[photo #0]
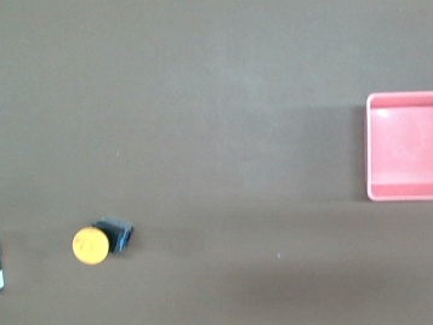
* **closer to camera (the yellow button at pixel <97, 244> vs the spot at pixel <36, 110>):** The yellow button at pixel <97, 244>.
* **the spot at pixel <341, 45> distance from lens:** 532mm.
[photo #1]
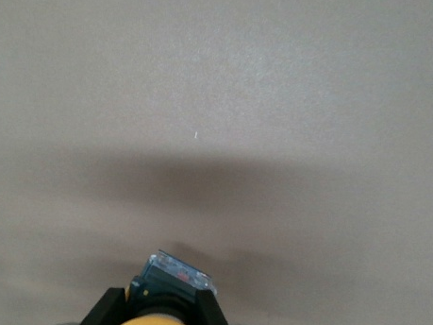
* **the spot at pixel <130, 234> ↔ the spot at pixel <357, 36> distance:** 179mm.
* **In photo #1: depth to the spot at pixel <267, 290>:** 231mm.
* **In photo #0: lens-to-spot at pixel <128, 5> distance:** 572mm.
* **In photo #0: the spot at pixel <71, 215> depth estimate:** 597mm.
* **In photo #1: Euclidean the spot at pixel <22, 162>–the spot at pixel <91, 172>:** 46mm.
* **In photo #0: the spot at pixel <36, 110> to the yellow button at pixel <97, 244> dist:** 195mm.
